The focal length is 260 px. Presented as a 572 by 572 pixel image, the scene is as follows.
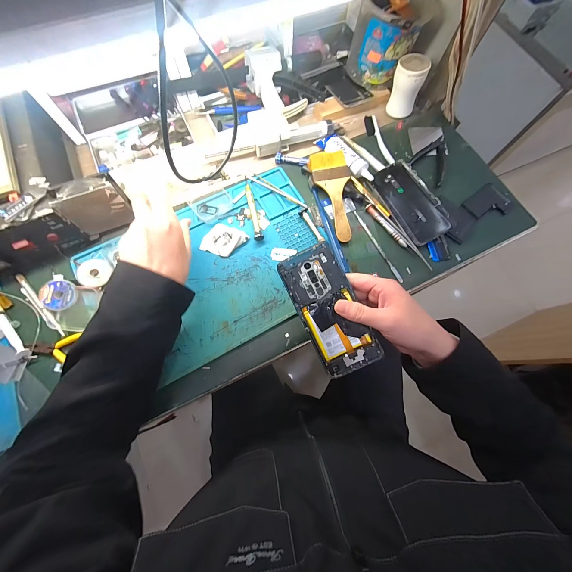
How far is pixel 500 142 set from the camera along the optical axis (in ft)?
3.166

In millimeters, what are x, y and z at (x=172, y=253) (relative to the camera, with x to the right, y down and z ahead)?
(-134, -39, 305)

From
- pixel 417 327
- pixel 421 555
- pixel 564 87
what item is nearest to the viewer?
pixel 421 555

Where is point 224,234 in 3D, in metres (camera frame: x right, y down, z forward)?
(-0.097, -0.082, 0.412)

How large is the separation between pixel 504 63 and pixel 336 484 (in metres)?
1.310

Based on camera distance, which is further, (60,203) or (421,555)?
(60,203)

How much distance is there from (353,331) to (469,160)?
0.422 metres

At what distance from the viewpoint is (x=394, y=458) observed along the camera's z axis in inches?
13.18

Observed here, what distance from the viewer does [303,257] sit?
12.80 inches

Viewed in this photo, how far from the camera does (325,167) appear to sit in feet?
1.469

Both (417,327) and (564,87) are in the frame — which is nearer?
(417,327)

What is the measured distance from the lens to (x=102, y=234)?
42.3cm

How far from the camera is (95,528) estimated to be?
22.1 centimetres

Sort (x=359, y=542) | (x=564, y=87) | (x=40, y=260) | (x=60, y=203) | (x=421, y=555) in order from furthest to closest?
(x=564, y=87) > (x=40, y=260) > (x=60, y=203) > (x=359, y=542) > (x=421, y=555)

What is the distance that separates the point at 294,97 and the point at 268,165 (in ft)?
0.520

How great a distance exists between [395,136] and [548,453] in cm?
52.1

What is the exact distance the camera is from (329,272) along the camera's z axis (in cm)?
32.2

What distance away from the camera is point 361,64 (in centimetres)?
48.1

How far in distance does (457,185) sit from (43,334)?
702mm

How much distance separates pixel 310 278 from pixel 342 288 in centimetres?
4.1

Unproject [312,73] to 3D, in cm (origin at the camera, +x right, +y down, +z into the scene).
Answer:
(5.3, -42.7, 52.2)

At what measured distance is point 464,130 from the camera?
106.2 cm
